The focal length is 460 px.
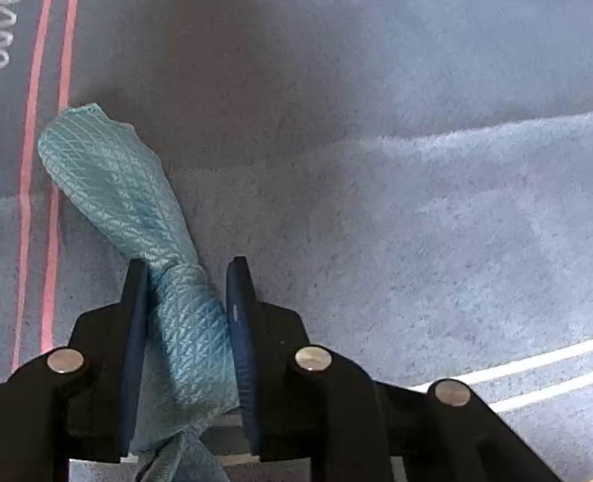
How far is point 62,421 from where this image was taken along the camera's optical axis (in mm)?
65

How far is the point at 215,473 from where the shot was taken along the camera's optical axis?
4.26 inches

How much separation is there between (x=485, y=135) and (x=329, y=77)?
70mm

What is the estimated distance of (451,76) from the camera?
18.4 cm

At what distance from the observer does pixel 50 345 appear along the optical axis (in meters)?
0.136

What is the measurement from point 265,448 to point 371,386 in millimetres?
21

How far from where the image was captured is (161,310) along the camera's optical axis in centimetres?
11.6

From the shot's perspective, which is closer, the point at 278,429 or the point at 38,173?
the point at 278,429

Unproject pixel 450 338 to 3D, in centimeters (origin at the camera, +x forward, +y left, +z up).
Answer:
(15.1, -5.4, -3.5)

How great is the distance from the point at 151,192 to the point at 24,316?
0.210 ft

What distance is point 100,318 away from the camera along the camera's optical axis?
90mm

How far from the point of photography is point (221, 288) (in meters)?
0.147

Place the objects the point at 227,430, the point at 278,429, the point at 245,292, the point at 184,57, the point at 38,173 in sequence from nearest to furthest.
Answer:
1. the point at 278,429
2. the point at 245,292
3. the point at 227,430
4. the point at 38,173
5. the point at 184,57

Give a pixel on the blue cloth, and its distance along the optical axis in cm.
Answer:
(153, 210), 13.6 cm

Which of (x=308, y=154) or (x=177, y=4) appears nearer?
(x=308, y=154)

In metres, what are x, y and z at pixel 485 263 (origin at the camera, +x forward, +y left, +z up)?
(0.159, -0.070, -0.010)

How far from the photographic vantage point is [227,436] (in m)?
0.135
